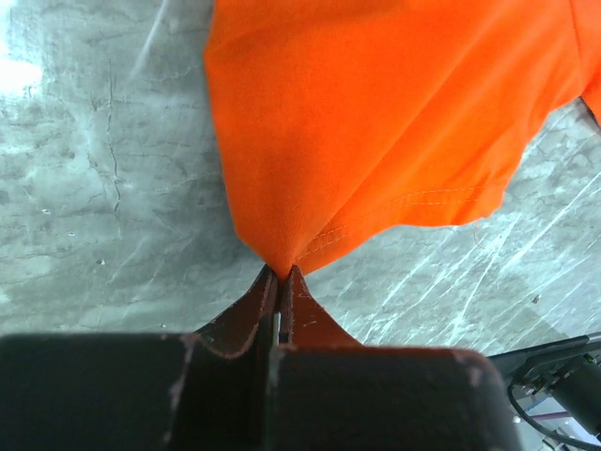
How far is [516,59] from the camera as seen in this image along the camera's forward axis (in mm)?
153

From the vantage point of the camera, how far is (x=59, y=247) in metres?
0.12

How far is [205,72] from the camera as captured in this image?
0.11 metres

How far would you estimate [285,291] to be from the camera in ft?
0.38

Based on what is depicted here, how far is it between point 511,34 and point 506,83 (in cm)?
2.0

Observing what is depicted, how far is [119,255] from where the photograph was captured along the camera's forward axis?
13.6 cm

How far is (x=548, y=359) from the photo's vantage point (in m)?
0.39

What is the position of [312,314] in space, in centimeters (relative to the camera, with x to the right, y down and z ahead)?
(0.3, 2.2, 9.2)

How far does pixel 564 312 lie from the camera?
1.151ft

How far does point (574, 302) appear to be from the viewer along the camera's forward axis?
13.56 inches

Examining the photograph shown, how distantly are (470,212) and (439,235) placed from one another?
0.02 m

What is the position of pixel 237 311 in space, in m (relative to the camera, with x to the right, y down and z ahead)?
(-0.016, 0.021, 0.094)

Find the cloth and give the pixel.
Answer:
[376, 113]

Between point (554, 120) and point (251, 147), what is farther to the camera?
point (554, 120)

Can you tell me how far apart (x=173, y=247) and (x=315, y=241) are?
0.06 metres

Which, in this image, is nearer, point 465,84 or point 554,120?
point 465,84

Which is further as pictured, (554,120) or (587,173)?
(587,173)

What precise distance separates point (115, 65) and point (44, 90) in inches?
0.78
